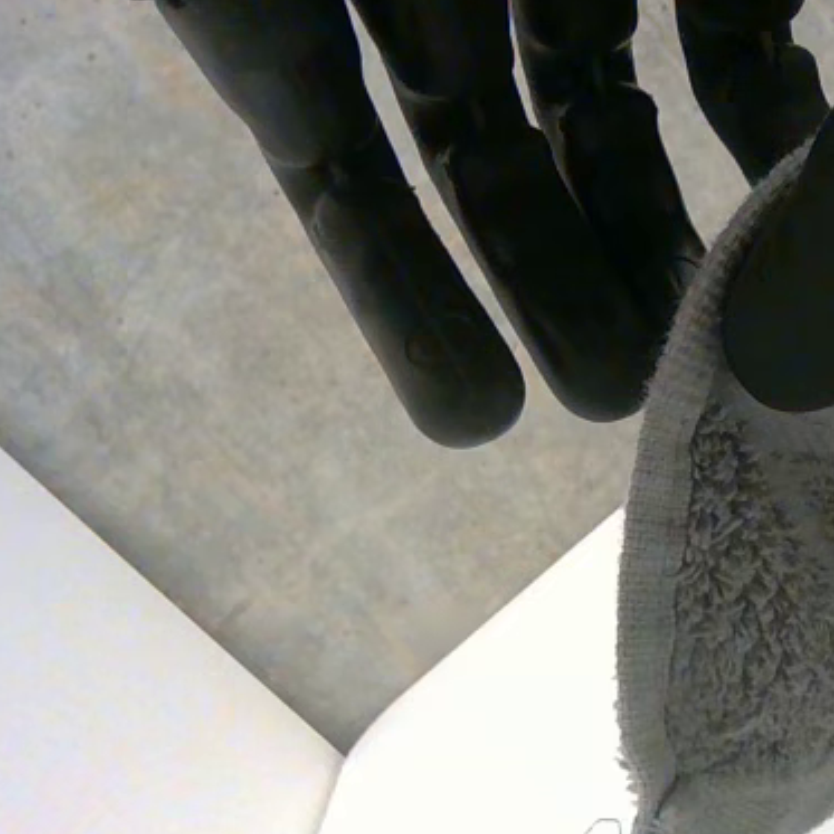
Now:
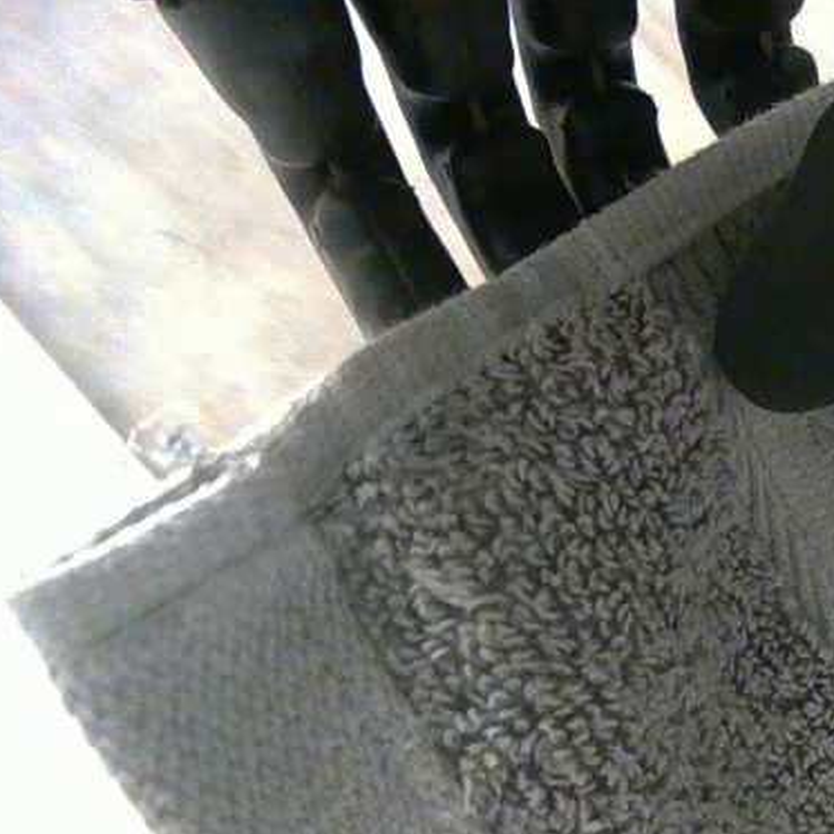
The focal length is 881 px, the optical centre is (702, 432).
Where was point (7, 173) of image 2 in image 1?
out of view
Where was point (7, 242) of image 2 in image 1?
out of view
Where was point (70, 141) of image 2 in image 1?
out of view
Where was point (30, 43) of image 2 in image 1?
out of view
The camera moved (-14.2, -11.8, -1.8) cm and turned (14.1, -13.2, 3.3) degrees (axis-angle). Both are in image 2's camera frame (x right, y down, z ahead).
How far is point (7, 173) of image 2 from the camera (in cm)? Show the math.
Same point in image 1: out of view, so can't triangulate
Depth: about 74.1 cm
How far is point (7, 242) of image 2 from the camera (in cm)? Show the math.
Same point in image 1: out of view, so can't triangulate
Depth: about 72.6 cm
